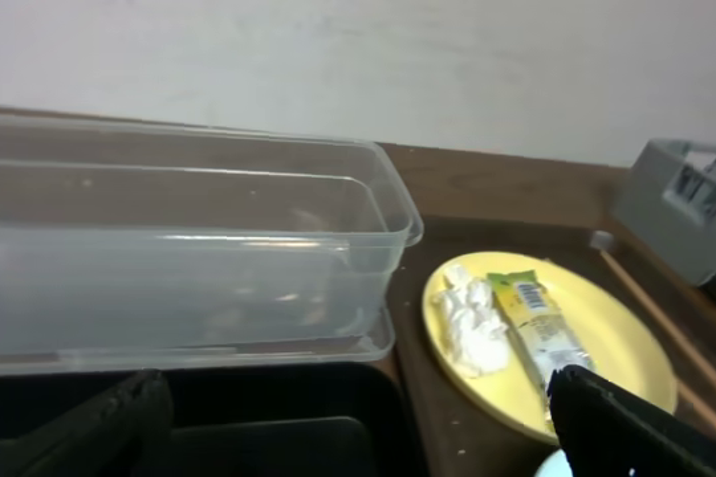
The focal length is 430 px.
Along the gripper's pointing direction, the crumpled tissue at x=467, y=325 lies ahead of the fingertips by 176mm.
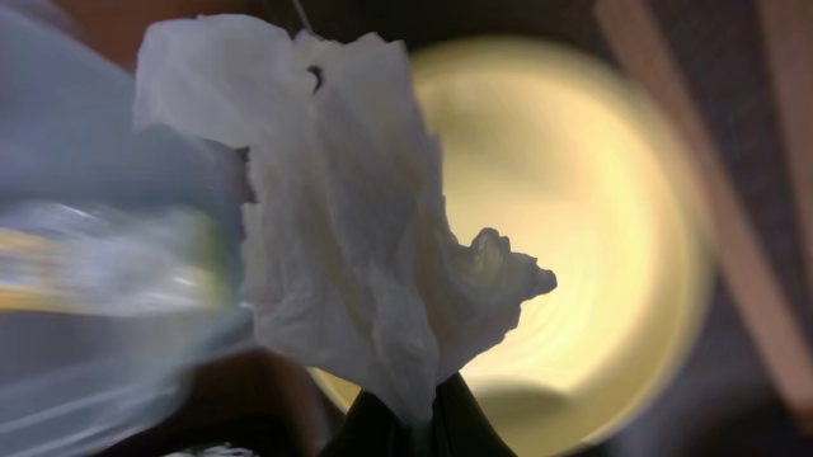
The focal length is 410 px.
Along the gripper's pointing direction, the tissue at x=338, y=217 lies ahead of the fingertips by 10mm.
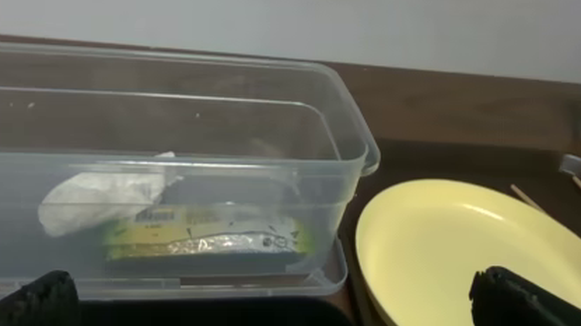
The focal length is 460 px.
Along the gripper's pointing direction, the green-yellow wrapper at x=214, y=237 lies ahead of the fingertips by 150mm.
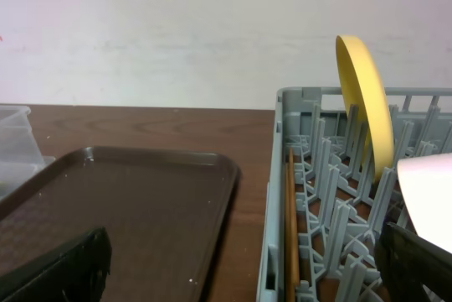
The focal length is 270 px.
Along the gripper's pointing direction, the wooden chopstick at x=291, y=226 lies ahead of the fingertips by 158mm.
